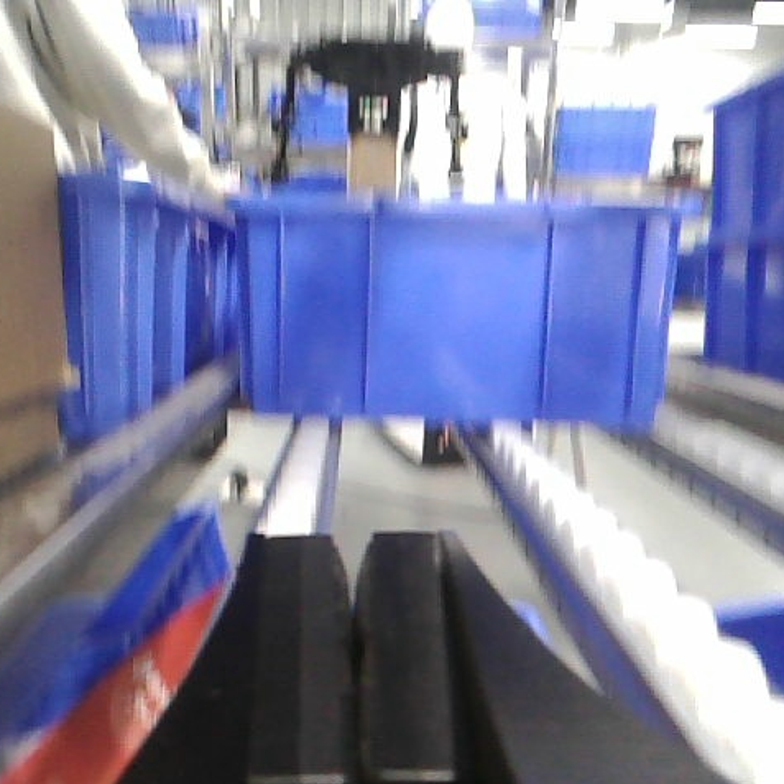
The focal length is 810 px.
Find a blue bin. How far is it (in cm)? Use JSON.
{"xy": [447, 311], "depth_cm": 62.4}
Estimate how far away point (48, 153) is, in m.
0.499
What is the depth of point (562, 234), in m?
0.606
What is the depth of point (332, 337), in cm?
63.1
